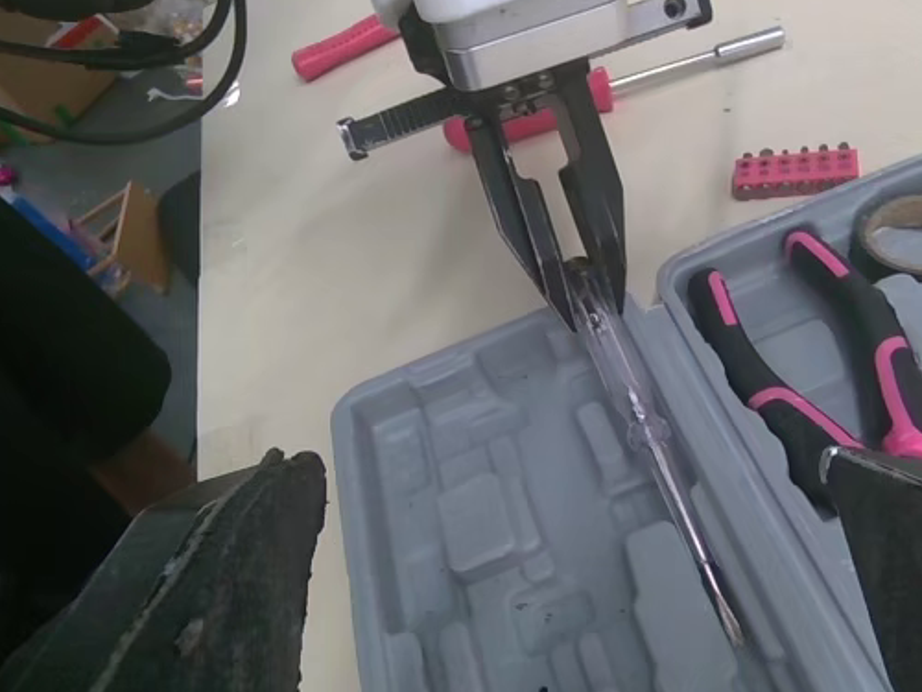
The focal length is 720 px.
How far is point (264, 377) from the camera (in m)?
0.324
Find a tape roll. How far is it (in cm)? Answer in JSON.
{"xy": [919, 211], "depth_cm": 25.1}
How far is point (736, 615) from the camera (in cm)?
18.4
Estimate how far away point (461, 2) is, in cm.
15.6
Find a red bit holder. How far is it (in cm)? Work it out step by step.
Pixel: (771, 174)
Endpoints: (733, 177), (858, 165)
Span in the image = sqrt((858 - 733)**2 + (177 - 165)**2) = 126 px
Actual span ~ 4.8 cm
Depth = focal length * actual span / span in the image = 720 * 4.8 / 126 = 27.4 cm
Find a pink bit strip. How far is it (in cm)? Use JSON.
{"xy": [771, 395], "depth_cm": 21.7}
